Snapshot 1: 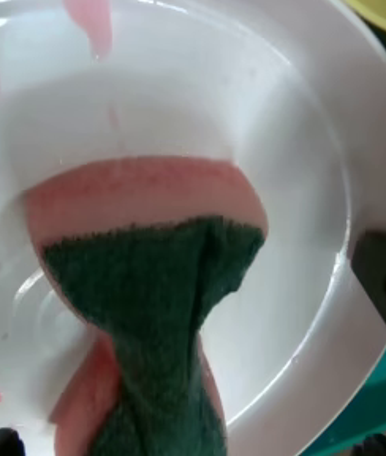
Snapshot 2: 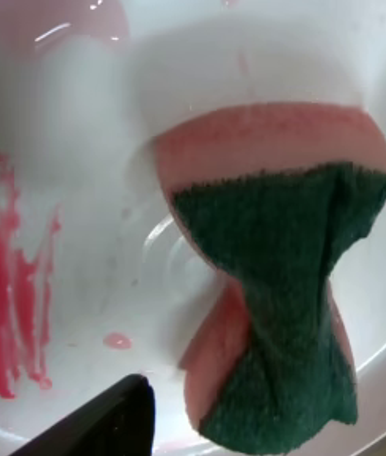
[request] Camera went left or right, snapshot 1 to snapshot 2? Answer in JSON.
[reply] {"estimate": "left"}
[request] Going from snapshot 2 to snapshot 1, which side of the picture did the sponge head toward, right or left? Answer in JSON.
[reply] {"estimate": "left"}
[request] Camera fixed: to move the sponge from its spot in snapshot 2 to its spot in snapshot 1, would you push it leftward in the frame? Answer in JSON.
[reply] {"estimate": "yes"}
